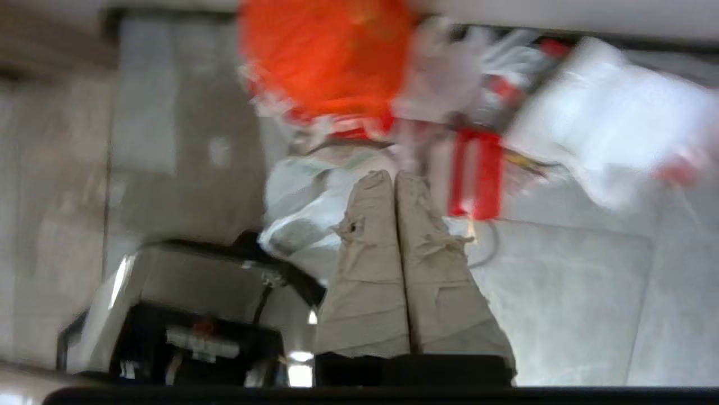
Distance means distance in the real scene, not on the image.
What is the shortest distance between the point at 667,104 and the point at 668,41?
191mm

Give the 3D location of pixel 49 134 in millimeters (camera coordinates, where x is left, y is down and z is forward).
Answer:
(747, -169, 868)

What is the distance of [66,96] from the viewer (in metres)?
0.854

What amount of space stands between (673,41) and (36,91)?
1.360 metres

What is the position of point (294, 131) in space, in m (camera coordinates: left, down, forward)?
(0.120, -0.132, 0.658)

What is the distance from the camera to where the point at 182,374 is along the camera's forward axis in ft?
2.010

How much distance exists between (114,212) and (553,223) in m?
1.000

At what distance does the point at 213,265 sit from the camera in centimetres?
57.1

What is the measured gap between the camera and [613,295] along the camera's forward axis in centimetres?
73.2

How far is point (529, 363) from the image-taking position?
2.515 ft

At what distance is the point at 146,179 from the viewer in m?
0.857

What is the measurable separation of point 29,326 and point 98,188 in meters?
0.425

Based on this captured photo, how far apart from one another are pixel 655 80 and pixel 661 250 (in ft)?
1.153

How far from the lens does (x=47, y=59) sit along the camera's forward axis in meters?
0.692

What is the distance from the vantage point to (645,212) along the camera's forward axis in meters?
0.711

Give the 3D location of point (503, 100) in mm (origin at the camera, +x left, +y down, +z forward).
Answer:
(-271, -197, 688)

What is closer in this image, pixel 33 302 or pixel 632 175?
pixel 632 175

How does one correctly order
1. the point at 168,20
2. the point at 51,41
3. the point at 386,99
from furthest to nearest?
the point at 168,20 > the point at 51,41 > the point at 386,99

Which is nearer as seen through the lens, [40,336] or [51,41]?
[51,41]

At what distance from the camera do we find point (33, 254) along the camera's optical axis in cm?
91.9

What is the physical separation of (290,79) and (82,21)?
1.908 ft

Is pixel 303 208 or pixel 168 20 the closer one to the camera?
pixel 303 208

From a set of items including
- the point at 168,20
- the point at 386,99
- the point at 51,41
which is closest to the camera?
the point at 386,99
